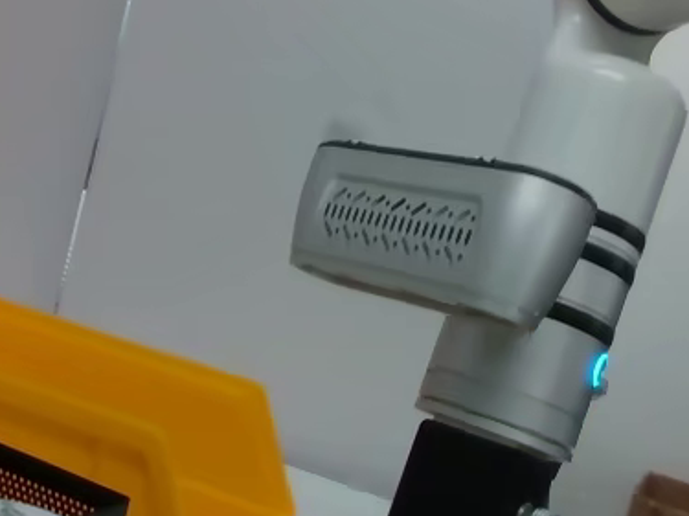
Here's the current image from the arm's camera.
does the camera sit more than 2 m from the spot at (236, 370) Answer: No.
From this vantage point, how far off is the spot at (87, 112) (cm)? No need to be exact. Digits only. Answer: 90
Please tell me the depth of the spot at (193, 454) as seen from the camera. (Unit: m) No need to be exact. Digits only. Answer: 0.58
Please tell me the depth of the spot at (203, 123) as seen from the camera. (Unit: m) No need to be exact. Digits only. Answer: 0.91
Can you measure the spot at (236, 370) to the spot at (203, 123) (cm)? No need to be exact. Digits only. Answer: 20
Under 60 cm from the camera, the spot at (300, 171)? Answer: No.
